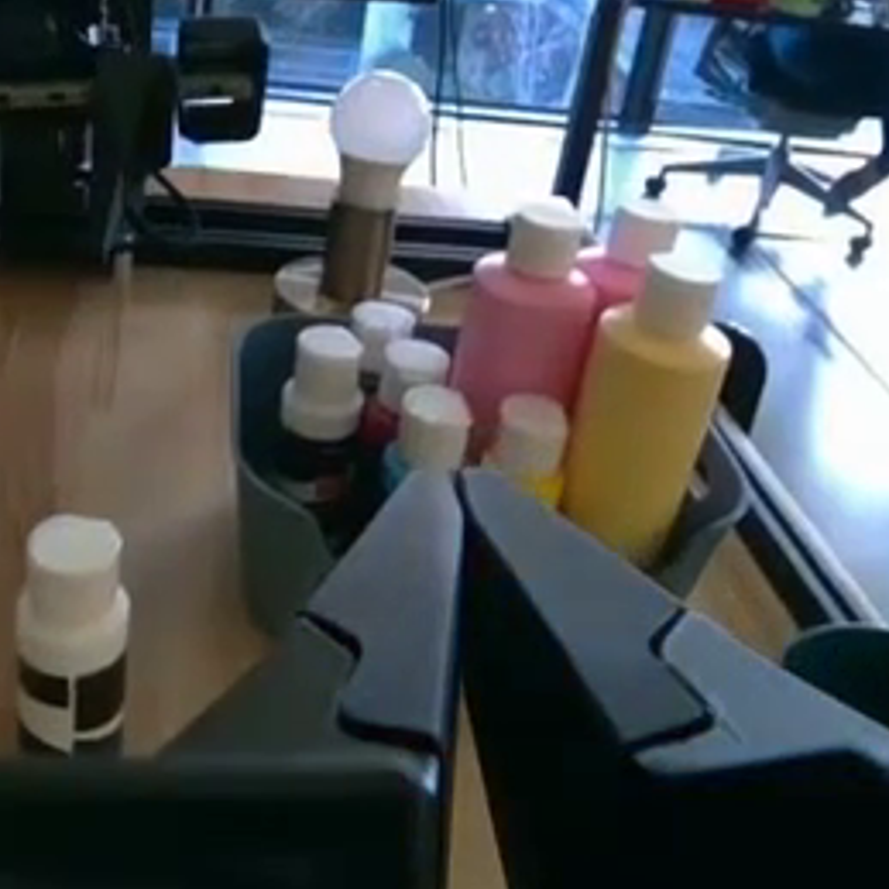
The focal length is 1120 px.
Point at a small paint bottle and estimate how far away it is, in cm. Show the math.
Location: (73, 609)
Edges: (18, 635), (125, 635)
Apparent size = 125 - 18 = 107 px
Physical size ~ 3.1 cm
Distance = focal length * physical size / apparent size = 1120 * 3.1 / 107 = 32.4 cm
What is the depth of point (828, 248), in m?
3.356
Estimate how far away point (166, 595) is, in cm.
45.7
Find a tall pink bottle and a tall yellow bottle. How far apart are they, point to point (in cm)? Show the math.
Tall pink bottle: at (530, 303), depth ~ 42.7 cm
Tall yellow bottle: at (660, 355), depth ~ 40.2 cm
Offset in the image plane ~ 4.7 cm
Depth offset = 42.7 - 40.2 = 2.5 cm
Straight-line distance = sqrt(offset in the image plane**2 + depth offset**2) = sqrt(4.7**2 + 2.5**2) = 5.3 cm
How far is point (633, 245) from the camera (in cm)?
44.9
